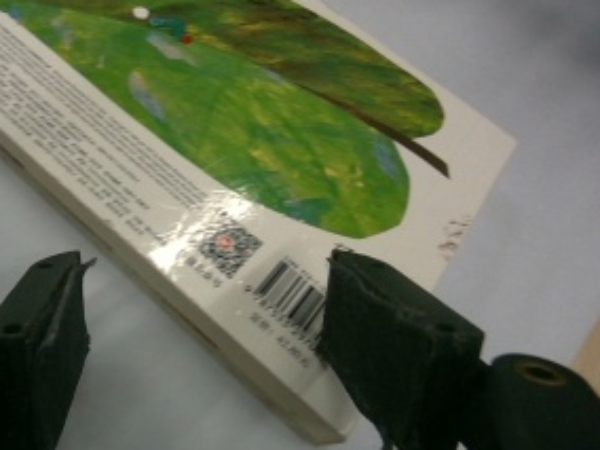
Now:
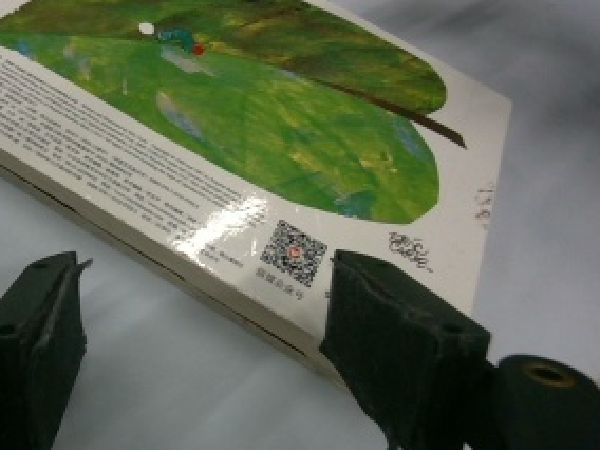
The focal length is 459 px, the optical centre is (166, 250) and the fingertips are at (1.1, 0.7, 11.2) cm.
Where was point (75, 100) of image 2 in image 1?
[48, 65]
